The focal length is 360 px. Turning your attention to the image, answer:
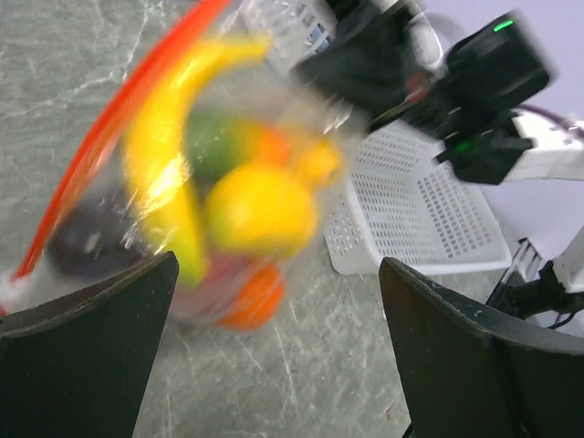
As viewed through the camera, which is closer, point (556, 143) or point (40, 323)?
point (40, 323)

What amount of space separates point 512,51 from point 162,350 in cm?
38.5

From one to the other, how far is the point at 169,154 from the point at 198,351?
0.22 m

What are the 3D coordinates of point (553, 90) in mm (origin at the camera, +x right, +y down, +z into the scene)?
(610, -303, 819)

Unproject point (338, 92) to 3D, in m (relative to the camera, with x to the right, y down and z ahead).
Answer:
(0.033, -0.089, 0.246)

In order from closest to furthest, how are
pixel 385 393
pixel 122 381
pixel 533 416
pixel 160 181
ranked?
pixel 533 416, pixel 122 381, pixel 160 181, pixel 385 393

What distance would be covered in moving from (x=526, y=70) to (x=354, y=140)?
0.487 ft

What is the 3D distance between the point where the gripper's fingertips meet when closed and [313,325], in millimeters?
303

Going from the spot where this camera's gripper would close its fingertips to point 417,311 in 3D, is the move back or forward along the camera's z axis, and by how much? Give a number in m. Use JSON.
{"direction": "back", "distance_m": 0.043}

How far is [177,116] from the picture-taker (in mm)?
204

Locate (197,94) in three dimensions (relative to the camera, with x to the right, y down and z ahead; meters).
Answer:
(-0.056, -0.076, 0.214)

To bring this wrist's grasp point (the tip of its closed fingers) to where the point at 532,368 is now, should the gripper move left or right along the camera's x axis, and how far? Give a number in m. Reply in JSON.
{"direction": "right", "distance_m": 0.044}

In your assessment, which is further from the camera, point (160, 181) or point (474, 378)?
point (160, 181)

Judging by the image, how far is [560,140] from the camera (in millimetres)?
357

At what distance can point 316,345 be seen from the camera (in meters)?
0.42

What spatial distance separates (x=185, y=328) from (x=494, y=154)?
1.125 ft

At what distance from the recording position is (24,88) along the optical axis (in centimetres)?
36.2

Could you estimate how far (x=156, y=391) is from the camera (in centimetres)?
30.5

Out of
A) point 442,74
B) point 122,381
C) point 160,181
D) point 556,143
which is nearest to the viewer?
point 122,381

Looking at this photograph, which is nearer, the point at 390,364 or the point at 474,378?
the point at 474,378

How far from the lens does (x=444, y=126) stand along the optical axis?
1.118 feet

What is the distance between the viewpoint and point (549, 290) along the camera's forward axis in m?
0.65

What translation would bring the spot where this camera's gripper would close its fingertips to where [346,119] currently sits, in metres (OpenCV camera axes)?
(0.046, -0.092, 0.110)

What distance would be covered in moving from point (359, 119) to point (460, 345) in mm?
215

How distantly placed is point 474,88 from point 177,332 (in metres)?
0.34

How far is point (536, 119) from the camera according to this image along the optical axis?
0.36m

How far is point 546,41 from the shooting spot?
0.80 metres
